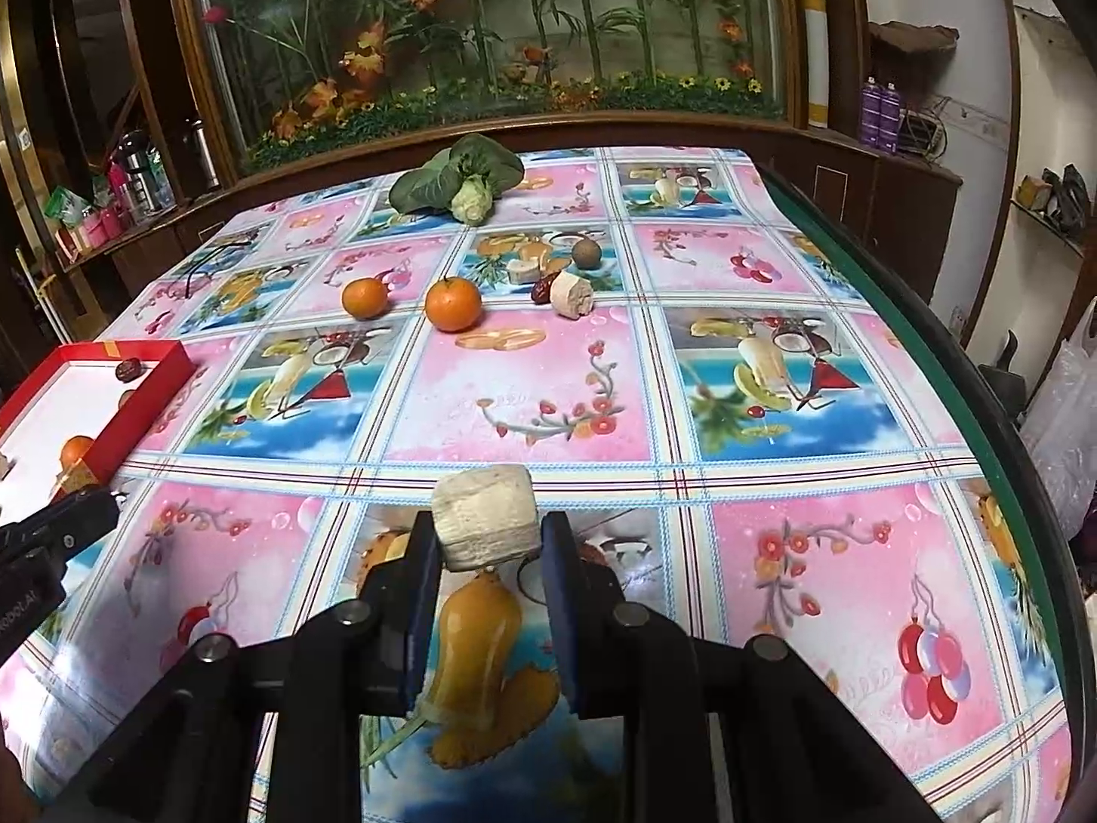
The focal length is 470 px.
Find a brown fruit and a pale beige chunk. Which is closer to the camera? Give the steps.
Brown fruit: pixel (586, 254), depth ≈ 31.8 cm
Pale beige chunk: pixel (486, 526), depth ≈ 10.8 cm
Compare the depths: 10.8 < 31.8
Answer: pale beige chunk
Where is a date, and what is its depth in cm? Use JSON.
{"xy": [543, 288], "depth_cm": 29.2}
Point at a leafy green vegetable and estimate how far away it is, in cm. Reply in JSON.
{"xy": [457, 179], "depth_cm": 41.2}
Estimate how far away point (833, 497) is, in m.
0.156
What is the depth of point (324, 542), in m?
0.185
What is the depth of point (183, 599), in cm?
16.7
